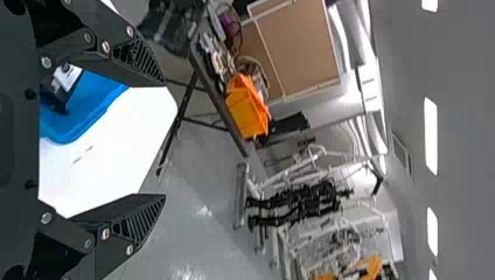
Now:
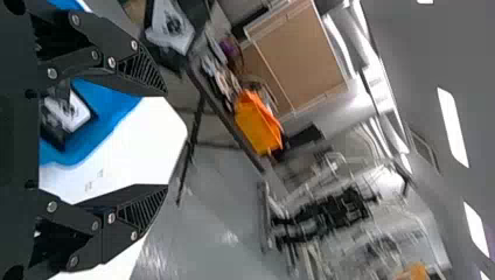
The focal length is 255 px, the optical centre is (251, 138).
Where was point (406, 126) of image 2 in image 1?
[389, 129]
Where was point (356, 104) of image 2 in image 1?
[346, 99]
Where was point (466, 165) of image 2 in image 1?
[435, 173]
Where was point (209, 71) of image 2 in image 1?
[206, 49]
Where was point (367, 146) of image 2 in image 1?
[349, 142]
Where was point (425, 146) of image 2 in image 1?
[403, 150]
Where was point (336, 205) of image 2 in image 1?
[311, 195]
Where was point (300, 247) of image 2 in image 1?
[270, 228]
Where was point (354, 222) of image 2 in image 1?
[324, 212]
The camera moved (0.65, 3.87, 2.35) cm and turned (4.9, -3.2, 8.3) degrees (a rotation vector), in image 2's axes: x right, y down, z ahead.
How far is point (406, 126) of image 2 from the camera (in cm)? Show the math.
In image 1: (389, 129)
Lens distortion: small
Without the rotation = (389, 129) rotated by (-4.9, 3.2, -8.3) degrees = (406, 129)
Parallax in y = 129 - 126 = 3 px, too small to triangulate
Estimated depth ≈ 489.5 cm
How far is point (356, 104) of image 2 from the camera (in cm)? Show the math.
In image 1: (346, 99)
Lens distortion: small
Without the rotation = (346, 99) rotated by (-4.9, 3.2, -8.3) degrees = (356, 106)
Parallax in y = 106 - 104 = 2 px, too small to triangulate
Estimated depth ≈ 499.8 cm
